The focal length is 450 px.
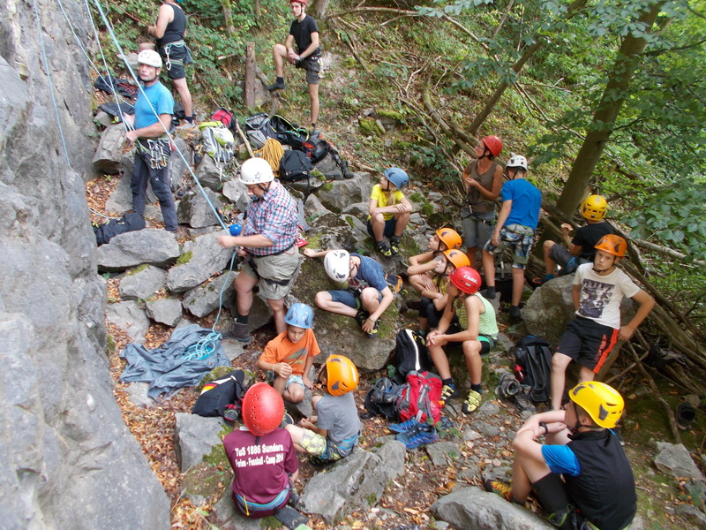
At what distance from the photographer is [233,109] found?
852cm

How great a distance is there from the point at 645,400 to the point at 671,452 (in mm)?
969

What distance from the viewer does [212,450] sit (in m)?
3.88

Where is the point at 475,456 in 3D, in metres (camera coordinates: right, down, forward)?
(1.22, 1.90, 4.44)

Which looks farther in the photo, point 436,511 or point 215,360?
point 215,360

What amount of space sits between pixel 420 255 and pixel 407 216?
630 millimetres

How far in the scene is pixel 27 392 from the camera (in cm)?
212

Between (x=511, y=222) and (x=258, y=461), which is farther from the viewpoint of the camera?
(x=511, y=222)

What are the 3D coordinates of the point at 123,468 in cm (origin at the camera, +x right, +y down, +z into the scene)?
(-137, 122, 267)

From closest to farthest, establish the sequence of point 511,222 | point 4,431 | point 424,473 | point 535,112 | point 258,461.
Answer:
1. point 4,431
2. point 258,461
3. point 424,473
4. point 511,222
5. point 535,112

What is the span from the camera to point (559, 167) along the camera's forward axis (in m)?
10.7

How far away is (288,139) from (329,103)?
2391 mm

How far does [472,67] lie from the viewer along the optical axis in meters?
6.71

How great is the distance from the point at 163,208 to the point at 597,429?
5622 mm

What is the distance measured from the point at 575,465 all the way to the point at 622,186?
6.66m

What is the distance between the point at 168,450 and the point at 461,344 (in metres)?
3.33

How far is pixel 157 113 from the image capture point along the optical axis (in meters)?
5.66

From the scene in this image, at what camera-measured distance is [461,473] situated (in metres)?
4.21

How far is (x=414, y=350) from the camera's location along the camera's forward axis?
5332 millimetres

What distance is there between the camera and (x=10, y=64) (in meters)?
4.05

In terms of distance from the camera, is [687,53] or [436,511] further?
[687,53]

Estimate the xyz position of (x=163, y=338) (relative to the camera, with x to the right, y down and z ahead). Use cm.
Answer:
(-226, 88, 532)

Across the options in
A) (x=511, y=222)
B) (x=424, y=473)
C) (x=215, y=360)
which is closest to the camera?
(x=424, y=473)
